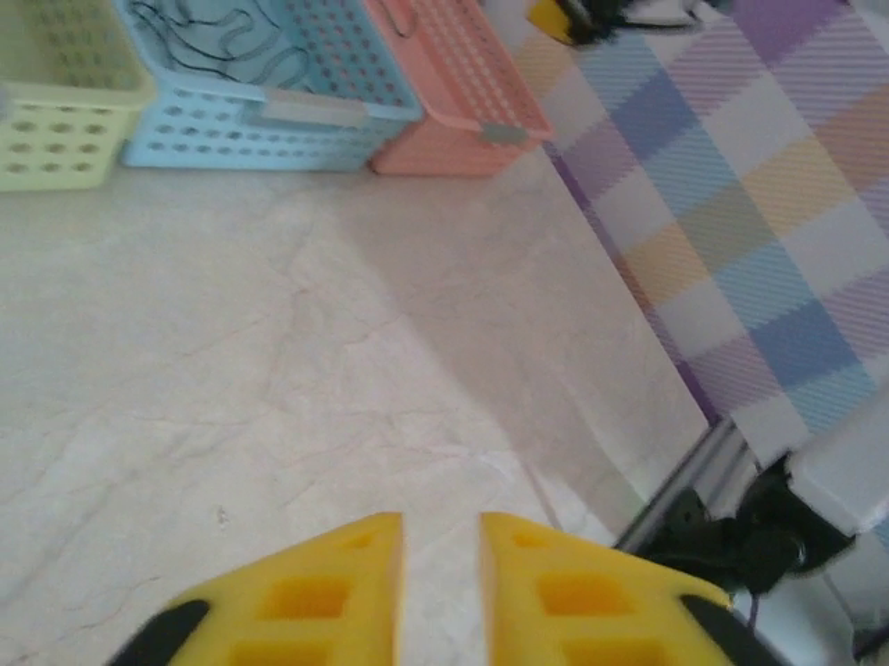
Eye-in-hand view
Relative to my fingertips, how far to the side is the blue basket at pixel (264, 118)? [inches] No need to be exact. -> Left by 4 inches
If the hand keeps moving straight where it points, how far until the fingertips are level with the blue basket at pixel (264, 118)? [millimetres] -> About 292 millimetres
